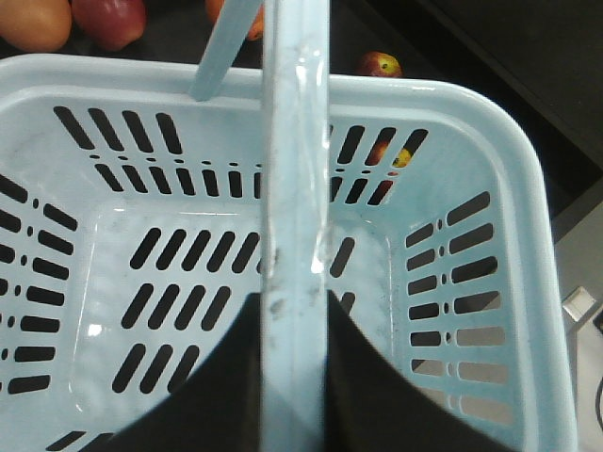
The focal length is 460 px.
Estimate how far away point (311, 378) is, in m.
0.080
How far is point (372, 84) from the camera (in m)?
0.223
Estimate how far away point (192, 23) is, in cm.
74.9
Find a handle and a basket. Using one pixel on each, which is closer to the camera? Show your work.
Handle: at (237, 14), depth: about 16.6 cm
Basket: at (130, 179), depth: about 31.5 cm
Depths: 16.6 < 31.5
Closer: handle
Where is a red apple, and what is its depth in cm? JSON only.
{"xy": [114, 23], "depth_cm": 61.6}
